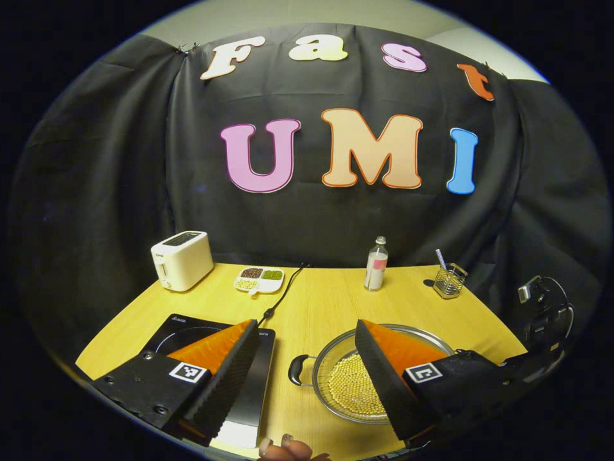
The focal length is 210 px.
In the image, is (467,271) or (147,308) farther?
(467,271)

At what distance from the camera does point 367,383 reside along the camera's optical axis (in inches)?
9.58

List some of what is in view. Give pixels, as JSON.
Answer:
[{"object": "pot", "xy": [346, 390]}, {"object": "black cloth wall", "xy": [110, 192]}]

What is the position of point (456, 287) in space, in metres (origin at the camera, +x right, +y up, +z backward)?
(0.456, -0.195, -0.478)

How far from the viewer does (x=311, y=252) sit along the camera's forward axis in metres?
0.757

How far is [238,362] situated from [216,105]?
2.962 ft

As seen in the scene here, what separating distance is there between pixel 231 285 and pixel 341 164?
1.879ft

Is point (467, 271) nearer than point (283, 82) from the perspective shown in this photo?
No

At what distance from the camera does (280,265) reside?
791mm

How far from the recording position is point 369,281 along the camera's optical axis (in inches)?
22.80

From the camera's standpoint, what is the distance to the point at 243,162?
691 millimetres

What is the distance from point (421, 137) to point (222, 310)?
0.884m

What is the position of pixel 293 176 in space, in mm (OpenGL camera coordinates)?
(-45, 211, -680)

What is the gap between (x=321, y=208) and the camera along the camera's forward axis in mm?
702

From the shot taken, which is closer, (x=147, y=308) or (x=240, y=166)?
(x=147, y=308)

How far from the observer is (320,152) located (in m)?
0.638

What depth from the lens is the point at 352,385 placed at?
24.3 cm

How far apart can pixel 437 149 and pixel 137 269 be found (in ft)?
3.961
